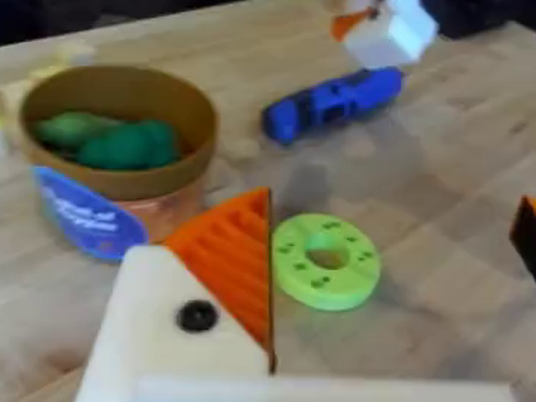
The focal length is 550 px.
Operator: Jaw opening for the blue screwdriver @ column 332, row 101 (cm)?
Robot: 4.9
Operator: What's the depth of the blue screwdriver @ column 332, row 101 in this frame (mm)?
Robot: 584
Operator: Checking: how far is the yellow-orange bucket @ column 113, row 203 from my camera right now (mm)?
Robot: 364
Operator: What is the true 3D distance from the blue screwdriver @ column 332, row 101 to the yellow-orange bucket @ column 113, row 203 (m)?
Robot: 0.298
